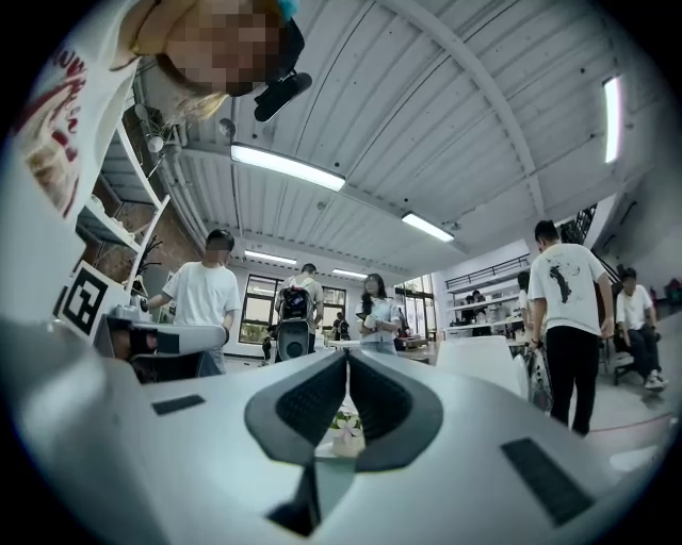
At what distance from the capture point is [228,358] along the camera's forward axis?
3.639m

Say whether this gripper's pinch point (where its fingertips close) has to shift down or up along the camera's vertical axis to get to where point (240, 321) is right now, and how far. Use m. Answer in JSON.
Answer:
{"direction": "down", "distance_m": 1.552}

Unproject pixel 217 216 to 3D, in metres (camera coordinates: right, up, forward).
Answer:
(-2.584, 1.113, 2.734)

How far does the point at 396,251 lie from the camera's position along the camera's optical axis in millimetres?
4030

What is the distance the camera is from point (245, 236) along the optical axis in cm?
322.9

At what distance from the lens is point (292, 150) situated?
5.403 feet

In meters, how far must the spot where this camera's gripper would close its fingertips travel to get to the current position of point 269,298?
5.542

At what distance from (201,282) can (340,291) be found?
4.749 meters

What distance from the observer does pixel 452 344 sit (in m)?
0.284

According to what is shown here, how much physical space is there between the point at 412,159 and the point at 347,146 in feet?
2.701

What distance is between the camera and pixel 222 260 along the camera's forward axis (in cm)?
106.4

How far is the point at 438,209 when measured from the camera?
8.090ft

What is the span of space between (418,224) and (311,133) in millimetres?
1898

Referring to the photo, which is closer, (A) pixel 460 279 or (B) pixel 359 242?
(B) pixel 359 242

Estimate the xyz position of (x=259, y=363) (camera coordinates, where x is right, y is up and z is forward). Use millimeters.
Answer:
(-2309, -2570, 3780)

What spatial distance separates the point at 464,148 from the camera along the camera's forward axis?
139.8 centimetres

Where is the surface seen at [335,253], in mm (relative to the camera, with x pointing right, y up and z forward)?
(-213, 436, 4187)

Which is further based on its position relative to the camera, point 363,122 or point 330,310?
point 330,310

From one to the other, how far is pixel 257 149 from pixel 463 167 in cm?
249.7

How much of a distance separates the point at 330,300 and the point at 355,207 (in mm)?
3466

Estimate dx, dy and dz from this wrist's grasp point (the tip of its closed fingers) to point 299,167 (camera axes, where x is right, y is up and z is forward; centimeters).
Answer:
(-44.3, 112.5, 137.1)

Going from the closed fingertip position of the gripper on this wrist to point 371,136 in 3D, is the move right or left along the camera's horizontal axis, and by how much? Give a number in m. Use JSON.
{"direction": "right", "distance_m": 0.321}

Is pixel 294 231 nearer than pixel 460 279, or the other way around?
pixel 294 231

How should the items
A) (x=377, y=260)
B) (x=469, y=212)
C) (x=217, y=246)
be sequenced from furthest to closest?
(x=377, y=260) → (x=469, y=212) → (x=217, y=246)

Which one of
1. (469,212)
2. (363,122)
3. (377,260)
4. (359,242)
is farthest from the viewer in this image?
(377,260)

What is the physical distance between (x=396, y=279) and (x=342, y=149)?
446.1 cm

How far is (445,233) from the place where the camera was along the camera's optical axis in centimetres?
246.4
